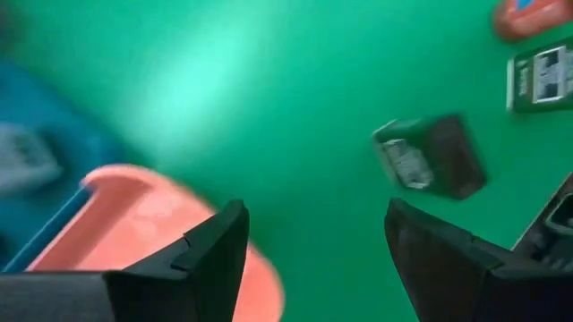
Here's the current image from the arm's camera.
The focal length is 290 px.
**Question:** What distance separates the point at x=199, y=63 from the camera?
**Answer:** Around 244 mm.

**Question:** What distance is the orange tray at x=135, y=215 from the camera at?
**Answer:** The orange tray at x=135, y=215 sits about 241 mm away.

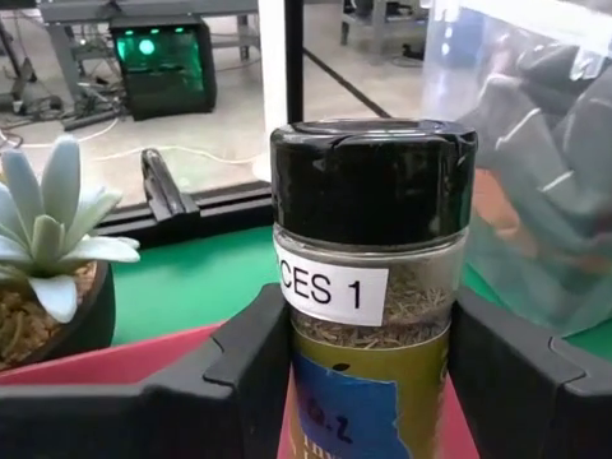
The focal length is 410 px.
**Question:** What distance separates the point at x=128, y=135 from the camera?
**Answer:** Around 2310 mm.

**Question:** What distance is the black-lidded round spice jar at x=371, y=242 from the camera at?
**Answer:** The black-lidded round spice jar at x=371, y=242 sits about 73 mm away.

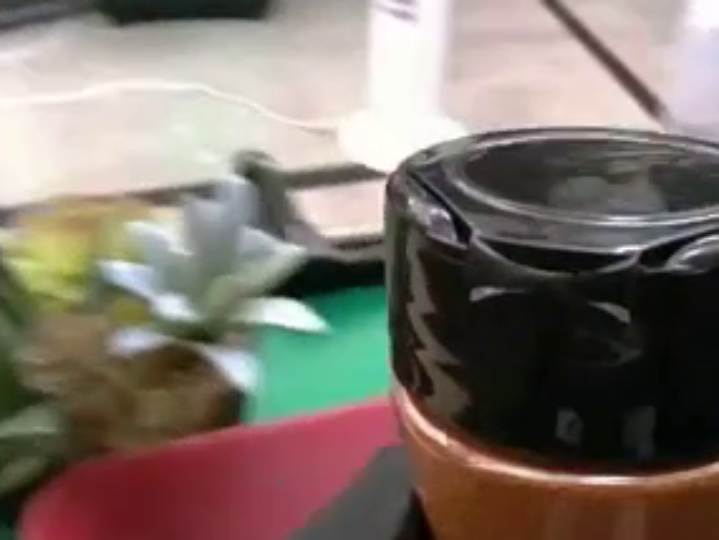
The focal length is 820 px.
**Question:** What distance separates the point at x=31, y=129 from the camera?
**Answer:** Around 2266 mm.

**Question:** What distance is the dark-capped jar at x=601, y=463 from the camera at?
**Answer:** The dark-capped jar at x=601, y=463 sits about 68 mm away.

